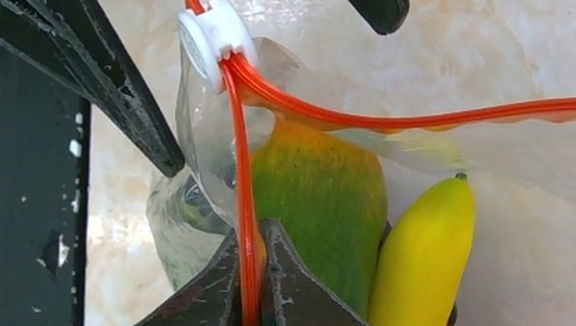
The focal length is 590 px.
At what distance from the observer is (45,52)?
149mm

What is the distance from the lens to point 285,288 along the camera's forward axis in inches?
3.89

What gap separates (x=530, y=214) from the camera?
344 mm

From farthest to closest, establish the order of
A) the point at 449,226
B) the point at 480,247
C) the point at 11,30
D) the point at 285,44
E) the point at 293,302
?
the point at 285,44, the point at 480,247, the point at 449,226, the point at 11,30, the point at 293,302

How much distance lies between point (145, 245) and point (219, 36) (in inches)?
9.39

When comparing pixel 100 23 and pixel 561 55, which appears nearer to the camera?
pixel 100 23

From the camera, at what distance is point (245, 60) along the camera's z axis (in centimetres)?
13.5

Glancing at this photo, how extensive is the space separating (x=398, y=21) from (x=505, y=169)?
0.22 meters

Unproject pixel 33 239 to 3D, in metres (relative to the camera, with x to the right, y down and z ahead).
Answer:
(-0.151, 0.045, 0.347)

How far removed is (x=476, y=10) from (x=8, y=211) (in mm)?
309

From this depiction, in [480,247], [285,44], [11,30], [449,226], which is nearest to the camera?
[11,30]

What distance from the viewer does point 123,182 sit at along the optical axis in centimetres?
35.3

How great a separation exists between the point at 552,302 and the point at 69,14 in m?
0.31

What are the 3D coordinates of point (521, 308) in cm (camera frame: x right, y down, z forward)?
(13.1, 8.2, 33.6)

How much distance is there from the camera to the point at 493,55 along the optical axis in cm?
35.9

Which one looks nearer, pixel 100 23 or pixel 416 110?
pixel 100 23

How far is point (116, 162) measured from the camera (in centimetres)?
35.5

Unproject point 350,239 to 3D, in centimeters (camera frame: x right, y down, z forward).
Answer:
(2.1, 2.6, 20.3)

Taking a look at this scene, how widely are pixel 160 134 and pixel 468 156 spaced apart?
0.25 m

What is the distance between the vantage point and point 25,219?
1.143 feet

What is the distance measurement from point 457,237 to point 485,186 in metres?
0.13

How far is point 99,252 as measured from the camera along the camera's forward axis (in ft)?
1.14
